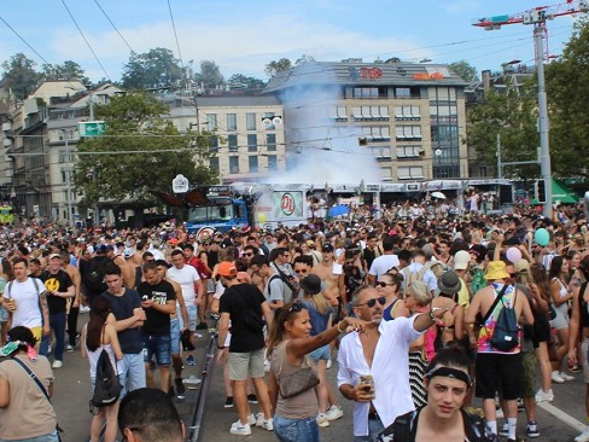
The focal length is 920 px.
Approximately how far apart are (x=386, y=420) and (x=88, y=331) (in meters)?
3.86

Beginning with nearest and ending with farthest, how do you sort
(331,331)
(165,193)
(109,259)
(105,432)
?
(331,331) → (105,432) → (109,259) → (165,193)

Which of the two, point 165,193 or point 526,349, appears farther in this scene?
point 165,193

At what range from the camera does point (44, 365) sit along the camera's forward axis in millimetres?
7195

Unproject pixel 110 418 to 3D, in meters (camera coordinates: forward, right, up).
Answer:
(8.80, -1.76, -1.89)

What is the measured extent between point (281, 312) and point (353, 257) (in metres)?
10.3

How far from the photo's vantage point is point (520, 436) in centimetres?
920

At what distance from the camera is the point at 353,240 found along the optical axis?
74.3 feet

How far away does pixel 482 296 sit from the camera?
28.2 feet

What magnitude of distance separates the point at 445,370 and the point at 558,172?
54843 millimetres

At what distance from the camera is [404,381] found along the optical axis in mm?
6042

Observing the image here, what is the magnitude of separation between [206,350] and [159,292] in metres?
5.51

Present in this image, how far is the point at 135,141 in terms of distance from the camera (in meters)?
68.3

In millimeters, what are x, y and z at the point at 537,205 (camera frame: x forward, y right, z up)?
(47674, 12479, 768)

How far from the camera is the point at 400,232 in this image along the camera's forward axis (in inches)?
851

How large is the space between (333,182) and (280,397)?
68.0 m

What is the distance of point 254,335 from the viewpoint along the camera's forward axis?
9.95m

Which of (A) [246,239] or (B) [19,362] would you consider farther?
(A) [246,239]

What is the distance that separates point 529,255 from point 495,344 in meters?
7.29

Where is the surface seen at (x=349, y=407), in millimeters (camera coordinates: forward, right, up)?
(11220, 664, -2263)

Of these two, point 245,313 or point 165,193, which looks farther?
point 165,193

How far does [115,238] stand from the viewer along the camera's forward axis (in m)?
31.4

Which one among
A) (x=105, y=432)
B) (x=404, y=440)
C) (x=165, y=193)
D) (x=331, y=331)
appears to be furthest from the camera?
(x=165, y=193)
